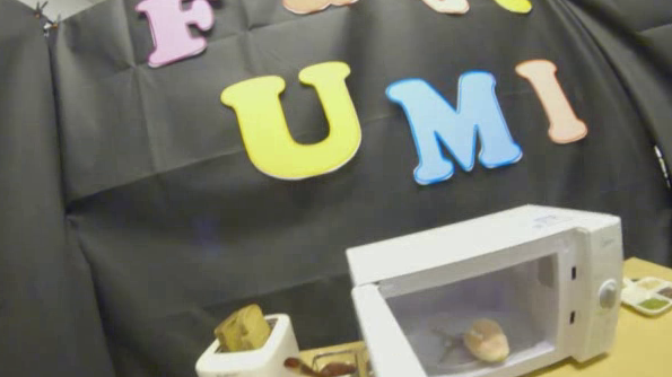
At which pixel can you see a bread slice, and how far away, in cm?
(242,326), 52.1 cm

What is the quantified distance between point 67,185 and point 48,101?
316 mm

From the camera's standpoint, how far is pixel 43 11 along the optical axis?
2.980ft

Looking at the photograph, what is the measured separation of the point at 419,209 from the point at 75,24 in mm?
1317

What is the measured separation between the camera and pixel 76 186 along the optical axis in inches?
30.27

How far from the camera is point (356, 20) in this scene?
100.0 centimetres

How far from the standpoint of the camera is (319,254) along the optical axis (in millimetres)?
848

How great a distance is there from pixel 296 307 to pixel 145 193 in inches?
19.61

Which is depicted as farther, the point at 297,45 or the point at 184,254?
the point at 297,45

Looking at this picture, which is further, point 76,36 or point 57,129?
point 76,36

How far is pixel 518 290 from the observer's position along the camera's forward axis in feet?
1.983

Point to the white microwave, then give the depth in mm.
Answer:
[532, 253], 460 mm

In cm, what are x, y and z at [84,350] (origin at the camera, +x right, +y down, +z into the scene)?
(-57.1, 42.3, 60.5)

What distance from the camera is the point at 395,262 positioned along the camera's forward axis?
52.7 cm

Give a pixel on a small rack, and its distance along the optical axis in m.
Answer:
(340,369), 0.493 m

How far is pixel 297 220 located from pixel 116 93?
26.39 inches

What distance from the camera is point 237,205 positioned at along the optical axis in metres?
0.840

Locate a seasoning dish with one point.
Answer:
[651,292]

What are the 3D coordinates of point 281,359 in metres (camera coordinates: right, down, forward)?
(-0.073, 0.302, 0.502)

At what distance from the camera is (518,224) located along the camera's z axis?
0.605m
